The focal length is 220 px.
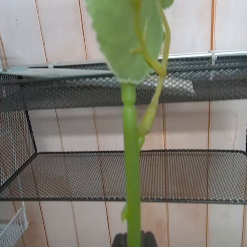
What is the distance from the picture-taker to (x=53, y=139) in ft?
1.333

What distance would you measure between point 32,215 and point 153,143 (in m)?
0.286

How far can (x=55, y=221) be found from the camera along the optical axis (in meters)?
0.462

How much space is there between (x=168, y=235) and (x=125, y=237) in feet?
1.225

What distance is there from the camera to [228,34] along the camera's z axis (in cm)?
30.8

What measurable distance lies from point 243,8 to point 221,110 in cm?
13.7

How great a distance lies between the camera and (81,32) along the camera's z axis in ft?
1.114

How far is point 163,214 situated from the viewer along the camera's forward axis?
410 millimetres

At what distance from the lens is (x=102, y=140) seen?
15.58 inches

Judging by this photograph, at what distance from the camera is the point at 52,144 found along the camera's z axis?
0.410 metres

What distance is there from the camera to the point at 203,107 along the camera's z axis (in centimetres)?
34.3

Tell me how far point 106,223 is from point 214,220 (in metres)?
0.199

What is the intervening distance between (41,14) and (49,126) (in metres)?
0.171

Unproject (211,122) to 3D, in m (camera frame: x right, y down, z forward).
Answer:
(0.139, -0.001, 0.348)

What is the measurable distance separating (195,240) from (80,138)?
27.4 cm

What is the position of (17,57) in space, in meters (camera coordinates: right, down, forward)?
(-0.170, -0.101, 0.367)

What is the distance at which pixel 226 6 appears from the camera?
298 millimetres

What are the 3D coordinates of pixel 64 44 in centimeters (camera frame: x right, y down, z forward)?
(-9.1, -11.5, 35.0)
